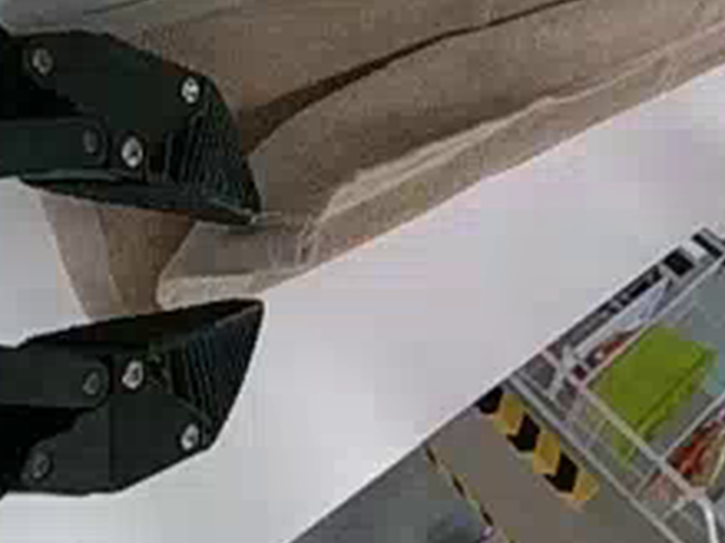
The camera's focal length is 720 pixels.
By what amount is the spot at pixel (564, 481) deeper than the spot at pixel (481, 203)? I need it in cm. Roughly is fine. Answer in a sentence. -> The extra depth of the spot at pixel (564, 481) over the spot at pixel (481, 203) is 190 cm.
Determine the distance from the spot at pixel (528, 296) to the spot at pixel (723, 379). I need it in cm. Roughly is fine. Answer in a sentence. -> The spot at pixel (528, 296) and the spot at pixel (723, 379) sit about 152 cm from each other.
Tell me: the spot at pixel (296, 488) or the spot at pixel (465, 538), which is nearer the camera? Answer in a sentence. -> Of the spot at pixel (296, 488) and the spot at pixel (465, 538), the shallower in depth is the spot at pixel (296, 488).
Range to the spot at pixel (528, 296)? I need it in cm. Roughly is fine. Answer in a sentence. -> The spot at pixel (528, 296) is at a depth of 64 cm.
I'd like to know how much farther the spot at pixel (723, 379) is than the spot at pixel (395, 236) from where the camera is. I need it in cm. Roughly is fine. Answer in a sentence. -> Relative to the camera, the spot at pixel (723, 379) is deeper than the spot at pixel (395, 236) by 143 cm.
